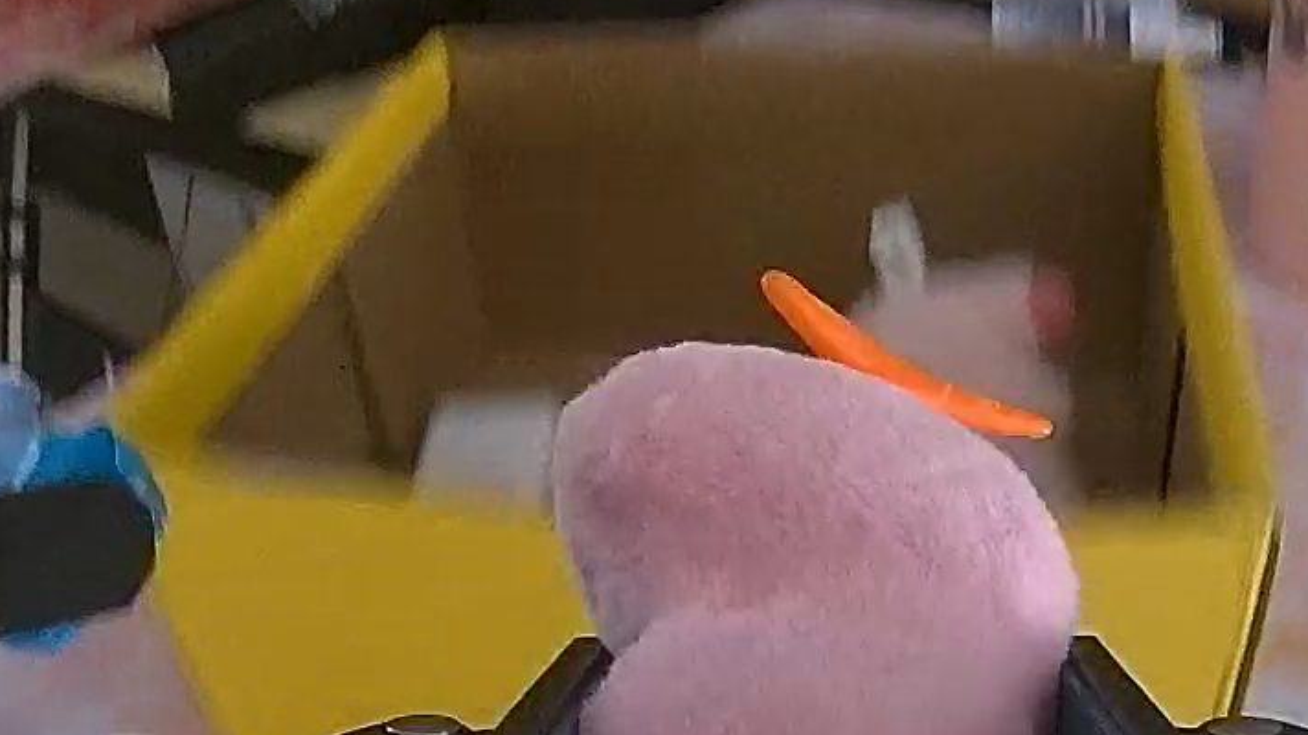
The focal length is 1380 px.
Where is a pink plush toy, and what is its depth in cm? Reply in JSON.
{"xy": [812, 684], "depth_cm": 11.6}
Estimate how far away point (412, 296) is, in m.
0.409
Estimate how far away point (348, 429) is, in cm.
36.8
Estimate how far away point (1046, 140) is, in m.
0.409
